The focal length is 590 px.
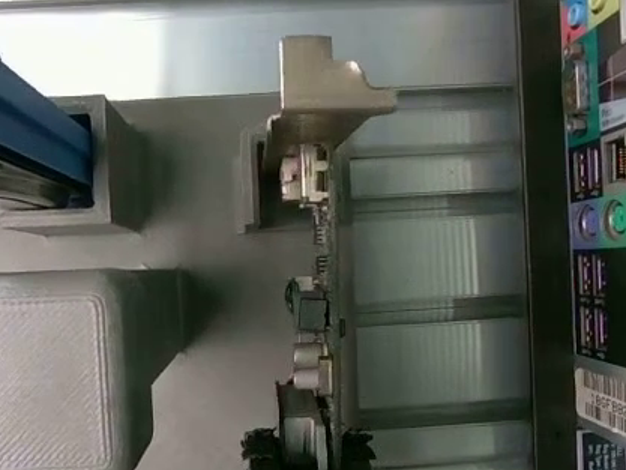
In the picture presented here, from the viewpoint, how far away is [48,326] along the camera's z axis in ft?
0.236

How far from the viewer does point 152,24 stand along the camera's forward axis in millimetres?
222

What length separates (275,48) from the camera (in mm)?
227

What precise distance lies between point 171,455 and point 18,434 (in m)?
0.150

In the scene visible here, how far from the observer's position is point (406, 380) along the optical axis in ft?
0.735

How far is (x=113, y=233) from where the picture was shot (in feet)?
0.685

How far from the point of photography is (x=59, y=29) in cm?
22.0

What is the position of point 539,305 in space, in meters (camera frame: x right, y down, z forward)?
(0.080, 0.025, 0.213)

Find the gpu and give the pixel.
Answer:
(311, 344)

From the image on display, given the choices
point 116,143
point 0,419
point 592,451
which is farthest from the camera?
point 592,451

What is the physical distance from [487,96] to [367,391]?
0.119m

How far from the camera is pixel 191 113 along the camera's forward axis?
216 mm

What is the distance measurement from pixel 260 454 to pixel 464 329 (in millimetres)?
117

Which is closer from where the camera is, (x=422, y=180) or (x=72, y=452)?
(x=72, y=452)

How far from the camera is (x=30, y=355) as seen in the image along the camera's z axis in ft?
0.235

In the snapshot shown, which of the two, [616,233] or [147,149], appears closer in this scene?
[616,233]

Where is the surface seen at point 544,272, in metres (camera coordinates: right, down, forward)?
(0.081, 0.014, 0.213)

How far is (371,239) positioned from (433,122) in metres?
0.049
